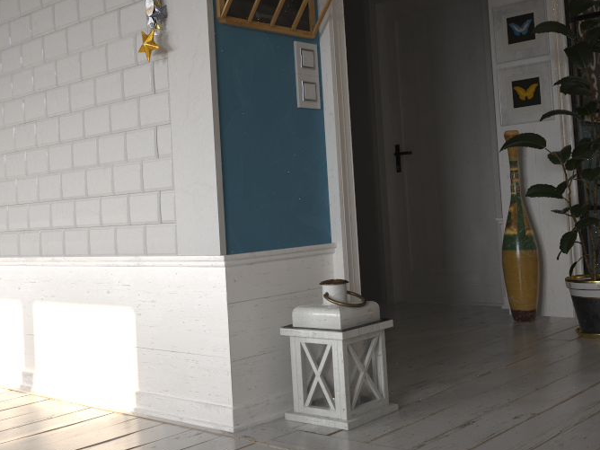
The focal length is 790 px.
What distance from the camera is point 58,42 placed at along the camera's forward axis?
3.37 metres

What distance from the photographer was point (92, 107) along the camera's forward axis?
3238 mm

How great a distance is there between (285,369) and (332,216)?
623 millimetres

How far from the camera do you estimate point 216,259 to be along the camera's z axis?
274 centimetres

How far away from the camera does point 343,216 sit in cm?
313

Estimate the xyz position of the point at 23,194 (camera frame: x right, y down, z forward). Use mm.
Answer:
(-1235, -140, 3631)

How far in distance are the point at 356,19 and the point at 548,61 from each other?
1795mm

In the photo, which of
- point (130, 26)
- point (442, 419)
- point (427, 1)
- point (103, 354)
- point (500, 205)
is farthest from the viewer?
point (427, 1)

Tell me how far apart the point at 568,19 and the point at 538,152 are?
0.83 metres

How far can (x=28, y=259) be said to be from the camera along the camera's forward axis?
363cm

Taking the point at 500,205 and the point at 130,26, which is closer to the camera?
the point at 130,26

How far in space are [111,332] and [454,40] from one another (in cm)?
340

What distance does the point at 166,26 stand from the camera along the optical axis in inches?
113

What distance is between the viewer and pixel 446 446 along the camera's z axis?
241cm

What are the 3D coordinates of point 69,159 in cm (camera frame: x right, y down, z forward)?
(-96, -28, 336)

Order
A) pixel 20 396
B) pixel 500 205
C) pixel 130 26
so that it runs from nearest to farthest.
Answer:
pixel 130 26 → pixel 20 396 → pixel 500 205

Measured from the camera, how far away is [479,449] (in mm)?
2364

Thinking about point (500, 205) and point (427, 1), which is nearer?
point (500, 205)

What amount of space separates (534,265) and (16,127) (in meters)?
2.87

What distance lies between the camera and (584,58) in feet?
13.3

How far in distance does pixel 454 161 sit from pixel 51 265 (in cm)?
306

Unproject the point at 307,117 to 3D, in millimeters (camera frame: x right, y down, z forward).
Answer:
(30, -420, 3078)

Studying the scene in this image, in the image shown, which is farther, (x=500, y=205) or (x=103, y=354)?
(x=500, y=205)
